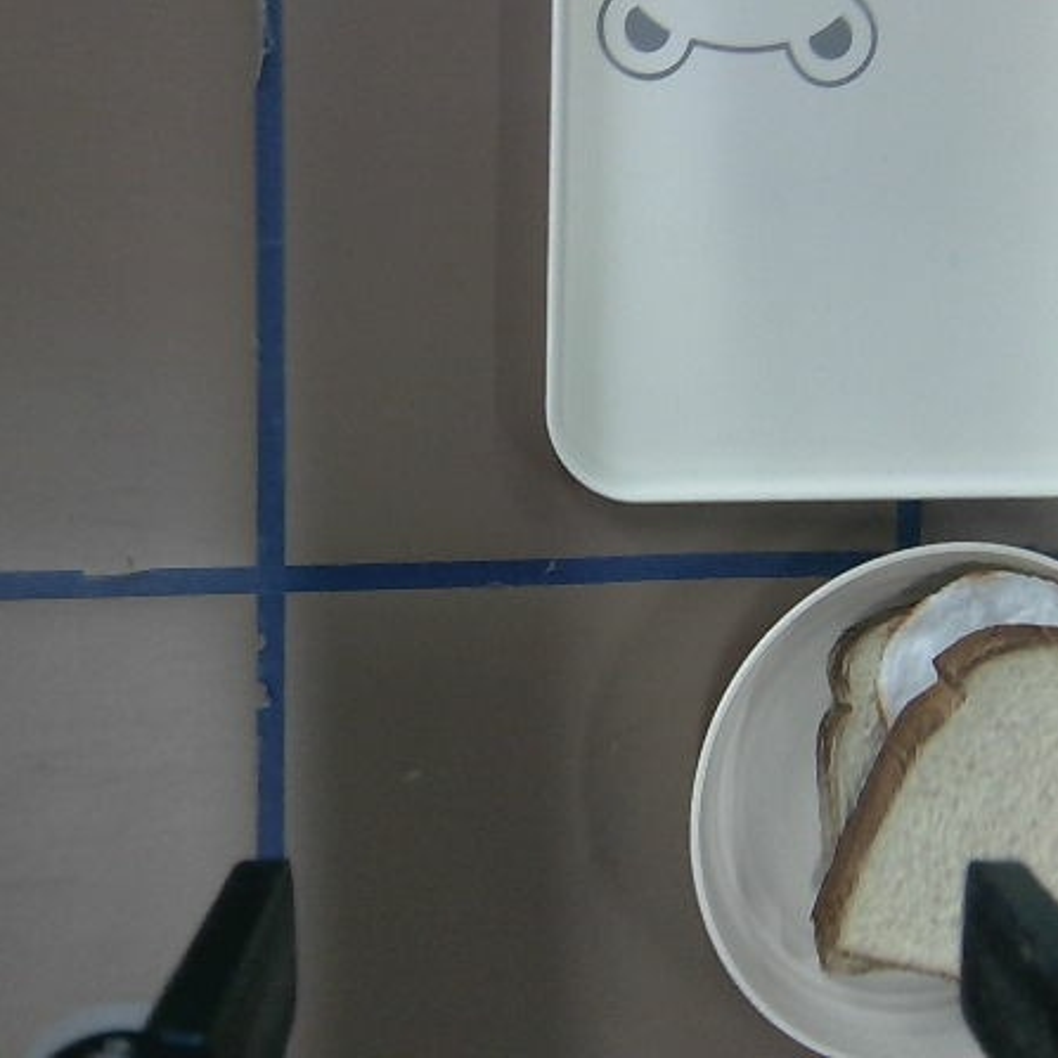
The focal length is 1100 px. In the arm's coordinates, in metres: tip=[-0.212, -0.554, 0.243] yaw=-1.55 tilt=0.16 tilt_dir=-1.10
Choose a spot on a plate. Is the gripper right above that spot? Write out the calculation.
Plate: at (756, 831)
Where the gripper would land: (481, 622)
Error right in the picture ≈ 0.103 m
Error up in the picture ≈ -0.084 m
Picture right, in the arm's axes = (cos(yaw), sin(yaw)) = (cos(-1.55), sin(-1.55)) = (0.021, -1.000)
Picture up, in the arm's axes = (-sin(yaw), cos(yaw)) = (1.000, 0.021)
Move = error right · picture right + error up · picture up = 0.103 · (0.021, -1.000) + (-0.084) · (1.000, 0.021) = (-0.082, -0.105) m
Goal = tip + move = (-0.212, -0.554) + (-0.082, -0.105) = (-0.294, -0.659) m
Length of the move = √((-0.082)² + (-0.105)²) = 0.133 m
Lined up (within 0.02 m)? 0.133 ≥ 0.02, so no
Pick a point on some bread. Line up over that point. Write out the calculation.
Bread: at (1040, 737)
Where the gripper would land: (481, 622)
Error right in the picture ≈ 0.193 m
Error up in the picture ≈ -0.042 m
Picture right, in the arm's axes = (cos(yaw), sin(yaw)) = (cos(-1.55), sin(-1.55)) = (0.021, -1.000)
Picture up, in the arm's axes = (-sin(yaw), cos(yaw)) = (1.000, 0.021)
Move = error right · picture right + error up · picture up = 0.193 · (0.021, -1.000) + (-0.042) · (1.000, 0.021) = (-0.038, -0.194) m
Goal = tip + move = (-0.212, -0.554) + (-0.038, -0.194) = (-0.250, -0.748) m
Length of the move = √((-0.038)² + (-0.194)²) = 0.198 m
Already lined up (within 0.02 m)? 0.198 ≥ 0.02, so no
